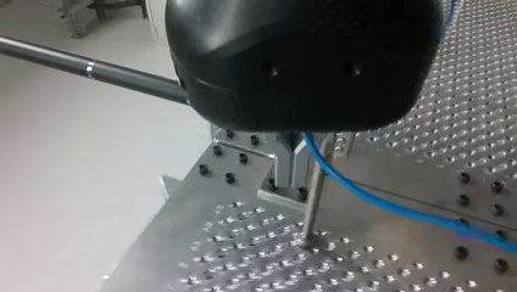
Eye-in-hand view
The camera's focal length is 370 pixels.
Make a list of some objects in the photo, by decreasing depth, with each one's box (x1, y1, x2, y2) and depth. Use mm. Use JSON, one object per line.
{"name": "metal rod", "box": [0, 36, 188, 105], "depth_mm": 538}
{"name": "black bolt", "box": [199, 164, 209, 175], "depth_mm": 372}
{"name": "black bolt", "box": [458, 172, 471, 184], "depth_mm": 370}
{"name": "black bolt", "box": [224, 173, 235, 184], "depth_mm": 359}
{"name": "black bolt", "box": [490, 181, 505, 193], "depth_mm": 356}
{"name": "black bolt", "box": [457, 195, 469, 207], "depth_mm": 347}
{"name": "black bolt", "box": [298, 187, 308, 202], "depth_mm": 346}
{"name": "black bolt", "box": [491, 204, 505, 217], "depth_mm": 336}
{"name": "black bolt", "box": [454, 246, 468, 260], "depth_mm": 304}
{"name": "black bolt", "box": [494, 258, 508, 274], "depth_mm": 296}
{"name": "metal rod", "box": [301, 133, 335, 247], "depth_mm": 261}

